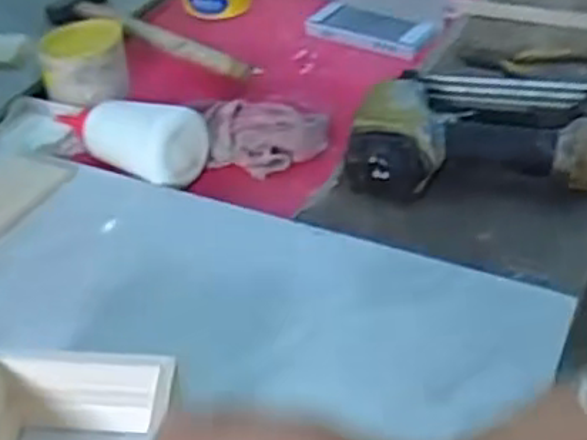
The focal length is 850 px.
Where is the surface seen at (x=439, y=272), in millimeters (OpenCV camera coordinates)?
(97, 35, 564)

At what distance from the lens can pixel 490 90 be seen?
2.369 ft

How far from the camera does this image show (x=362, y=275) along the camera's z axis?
561mm

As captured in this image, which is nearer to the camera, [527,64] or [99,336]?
[99,336]

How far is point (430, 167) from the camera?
621 mm

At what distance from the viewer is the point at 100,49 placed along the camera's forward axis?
781 mm

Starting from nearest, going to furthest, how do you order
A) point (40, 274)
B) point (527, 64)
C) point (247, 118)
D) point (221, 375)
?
point (221, 375) < point (40, 274) < point (247, 118) < point (527, 64)

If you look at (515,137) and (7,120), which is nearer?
(515,137)

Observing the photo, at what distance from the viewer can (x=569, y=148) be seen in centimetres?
60.9

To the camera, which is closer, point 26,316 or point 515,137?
point 26,316

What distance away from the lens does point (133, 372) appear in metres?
0.44

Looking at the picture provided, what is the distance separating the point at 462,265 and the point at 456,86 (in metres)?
0.21

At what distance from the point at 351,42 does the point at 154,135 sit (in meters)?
0.27

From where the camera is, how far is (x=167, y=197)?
0.64 metres

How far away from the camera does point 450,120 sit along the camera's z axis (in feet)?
2.15

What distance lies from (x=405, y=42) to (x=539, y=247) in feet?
1.04

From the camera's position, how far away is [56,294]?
0.56 meters

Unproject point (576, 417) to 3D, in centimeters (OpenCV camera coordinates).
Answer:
(10.6, 7.4, 31.7)

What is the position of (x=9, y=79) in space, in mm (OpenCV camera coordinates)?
(-278, -138, 836)

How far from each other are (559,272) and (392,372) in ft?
0.46

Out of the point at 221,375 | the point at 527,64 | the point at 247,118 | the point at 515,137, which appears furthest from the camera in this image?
the point at 527,64

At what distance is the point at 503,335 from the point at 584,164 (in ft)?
0.50

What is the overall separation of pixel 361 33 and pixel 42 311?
45.9 centimetres
